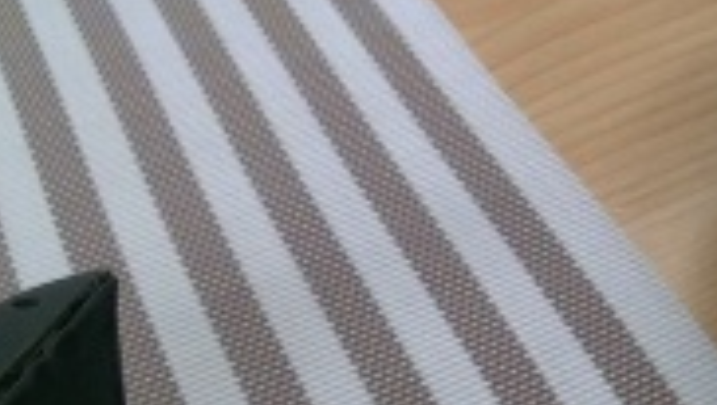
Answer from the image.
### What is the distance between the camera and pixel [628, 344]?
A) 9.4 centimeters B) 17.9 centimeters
B

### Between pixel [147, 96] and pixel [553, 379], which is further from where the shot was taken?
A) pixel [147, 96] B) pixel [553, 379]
A

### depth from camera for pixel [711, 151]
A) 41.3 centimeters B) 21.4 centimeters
B

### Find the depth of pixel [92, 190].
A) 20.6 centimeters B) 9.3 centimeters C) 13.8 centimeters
A

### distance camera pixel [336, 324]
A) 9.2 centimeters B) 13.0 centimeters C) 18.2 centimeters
C

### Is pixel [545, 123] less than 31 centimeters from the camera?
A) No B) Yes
B

